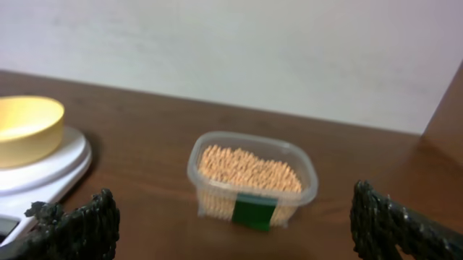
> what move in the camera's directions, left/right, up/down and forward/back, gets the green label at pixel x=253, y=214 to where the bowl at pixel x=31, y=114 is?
Left 30.8 cm, up 12.2 cm, forward 5.0 cm.
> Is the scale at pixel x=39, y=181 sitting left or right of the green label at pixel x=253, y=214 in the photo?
Left.
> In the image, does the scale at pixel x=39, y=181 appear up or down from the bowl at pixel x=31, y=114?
Down.
